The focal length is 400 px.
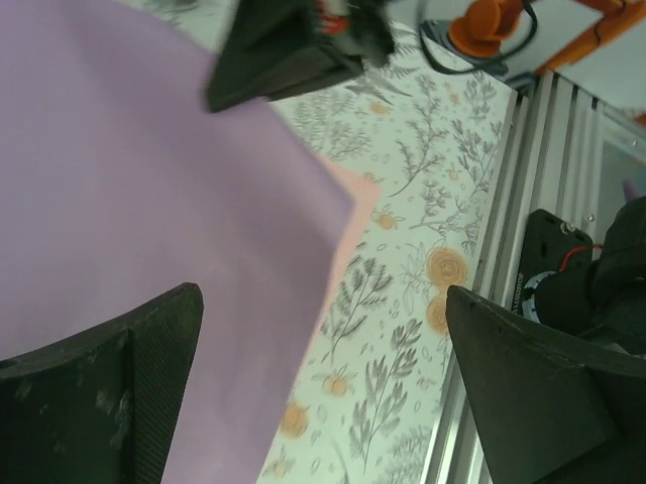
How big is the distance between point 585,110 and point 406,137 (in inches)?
10.53

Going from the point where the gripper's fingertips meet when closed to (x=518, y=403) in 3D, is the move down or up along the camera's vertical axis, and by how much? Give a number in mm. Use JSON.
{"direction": "down", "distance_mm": 19}

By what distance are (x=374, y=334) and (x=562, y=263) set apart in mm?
199

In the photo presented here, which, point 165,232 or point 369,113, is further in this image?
point 369,113

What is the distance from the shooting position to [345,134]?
0.354 m

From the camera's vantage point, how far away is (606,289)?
25.2 centimetres

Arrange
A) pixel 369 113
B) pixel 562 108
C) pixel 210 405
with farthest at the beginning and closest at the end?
pixel 562 108, pixel 369 113, pixel 210 405

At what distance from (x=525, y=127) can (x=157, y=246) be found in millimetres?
397

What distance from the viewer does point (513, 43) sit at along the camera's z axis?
0.473 meters

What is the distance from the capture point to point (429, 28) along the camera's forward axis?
0.485m

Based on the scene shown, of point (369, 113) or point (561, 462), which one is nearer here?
point (561, 462)

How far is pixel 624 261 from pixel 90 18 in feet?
1.409

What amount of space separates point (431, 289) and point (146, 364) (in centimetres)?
26.0

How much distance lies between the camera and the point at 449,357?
308mm

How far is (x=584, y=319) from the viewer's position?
0.278 metres

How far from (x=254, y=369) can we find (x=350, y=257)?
11.1cm

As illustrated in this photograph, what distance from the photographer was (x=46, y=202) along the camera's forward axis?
0.262 m

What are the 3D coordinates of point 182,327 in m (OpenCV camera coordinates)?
(-0.045, 0.028, 0.130)

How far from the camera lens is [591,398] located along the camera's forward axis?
0.221ft

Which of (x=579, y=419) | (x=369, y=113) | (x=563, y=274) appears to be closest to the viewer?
(x=579, y=419)

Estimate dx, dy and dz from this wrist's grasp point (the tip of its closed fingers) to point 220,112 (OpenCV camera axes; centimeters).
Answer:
(-5.5, -8.9, 6.4)

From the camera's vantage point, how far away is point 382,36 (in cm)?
18.9

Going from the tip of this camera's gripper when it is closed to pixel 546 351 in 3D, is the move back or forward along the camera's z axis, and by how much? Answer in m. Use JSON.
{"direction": "back", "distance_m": 0.066}

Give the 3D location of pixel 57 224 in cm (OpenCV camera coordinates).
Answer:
(-17.3, -1.2, 25.9)

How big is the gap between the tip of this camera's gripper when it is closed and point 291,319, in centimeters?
13.7

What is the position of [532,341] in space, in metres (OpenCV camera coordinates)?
(0.048, 0.022, 0.088)

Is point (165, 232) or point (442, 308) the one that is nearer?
point (165, 232)
